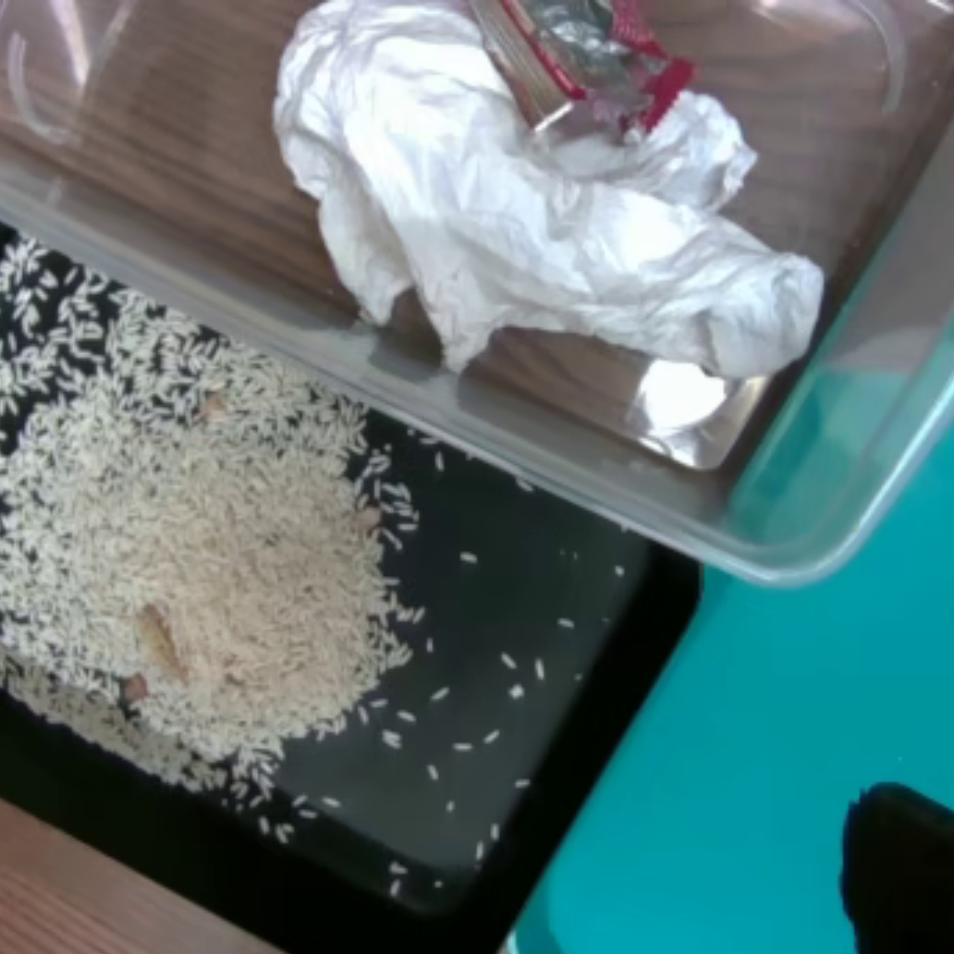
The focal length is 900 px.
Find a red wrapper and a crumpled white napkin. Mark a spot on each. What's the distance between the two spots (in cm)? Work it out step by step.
Red wrapper: at (600, 48), depth ≈ 23.4 cm
Crumpled white napkin: at (500, 206), depth ≈ 24.1 cm
Gap across the image ≈ 4.7 cm
Depth gap = 24.1 − 23.4 = 0.7 cm
Distance = √(gap across the image² + depth gap²) = √(4.7² + 0.7²) = 4.8 cm
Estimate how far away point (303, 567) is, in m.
0.314
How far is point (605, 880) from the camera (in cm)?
31.8
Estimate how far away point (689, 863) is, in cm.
31.3
